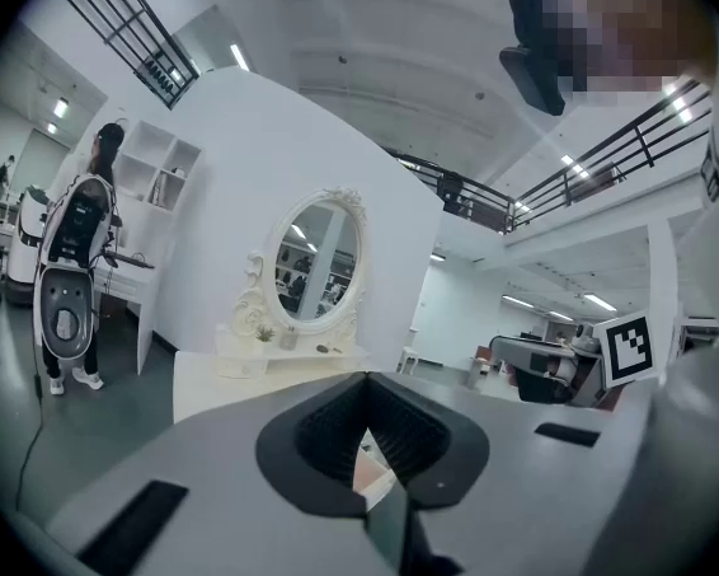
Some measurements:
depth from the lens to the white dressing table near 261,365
Around 0.62 metres

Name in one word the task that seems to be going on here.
Teleoperation

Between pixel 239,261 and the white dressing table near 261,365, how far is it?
Around 1.07 metres

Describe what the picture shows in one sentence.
A fisheye view over a gripper shows a white vanity with an ornate oval mirror against a white wall, with a person standing at the left and black railings on the upper level.

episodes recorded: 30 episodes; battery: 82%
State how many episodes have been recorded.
30 episodes

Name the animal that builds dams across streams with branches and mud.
The beaver

